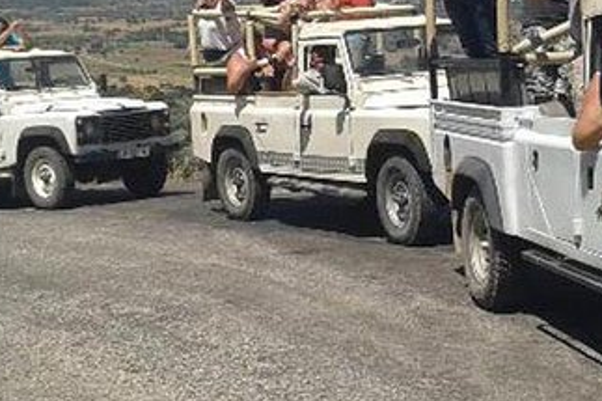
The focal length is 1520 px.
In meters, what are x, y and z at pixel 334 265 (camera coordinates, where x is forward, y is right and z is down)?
(12.18, 0.27, 0.52)

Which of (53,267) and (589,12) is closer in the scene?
(589,12)

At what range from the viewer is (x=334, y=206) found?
654 inches

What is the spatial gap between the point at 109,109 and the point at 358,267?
23.5ft

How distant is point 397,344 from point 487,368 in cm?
86

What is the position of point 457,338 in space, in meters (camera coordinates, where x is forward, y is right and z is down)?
(9.09, 0.94, 0.83)

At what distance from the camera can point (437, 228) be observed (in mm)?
12848

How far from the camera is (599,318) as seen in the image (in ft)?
31.4

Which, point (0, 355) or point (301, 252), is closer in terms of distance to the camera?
point (0, 355)

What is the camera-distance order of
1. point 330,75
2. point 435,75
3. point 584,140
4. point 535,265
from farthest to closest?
1. point 330,75
2. point 435,75
3. point 535,265
4. point 584,140

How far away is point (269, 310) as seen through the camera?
1034 cm

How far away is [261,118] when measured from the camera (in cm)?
1521

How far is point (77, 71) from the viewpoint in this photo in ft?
64.4

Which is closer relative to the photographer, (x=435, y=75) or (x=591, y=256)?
(x=591, y=256)

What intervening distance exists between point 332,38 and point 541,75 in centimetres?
533

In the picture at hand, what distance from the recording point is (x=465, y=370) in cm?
828

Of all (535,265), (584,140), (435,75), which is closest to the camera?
(584,140)

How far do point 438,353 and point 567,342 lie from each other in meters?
0.78

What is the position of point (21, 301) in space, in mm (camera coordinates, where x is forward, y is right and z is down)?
(11390, -2075, 745)

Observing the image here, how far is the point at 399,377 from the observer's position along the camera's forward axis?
8.18 m

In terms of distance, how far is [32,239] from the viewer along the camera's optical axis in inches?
593

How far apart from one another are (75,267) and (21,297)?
4.40 ft

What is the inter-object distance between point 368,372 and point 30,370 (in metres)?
2.04
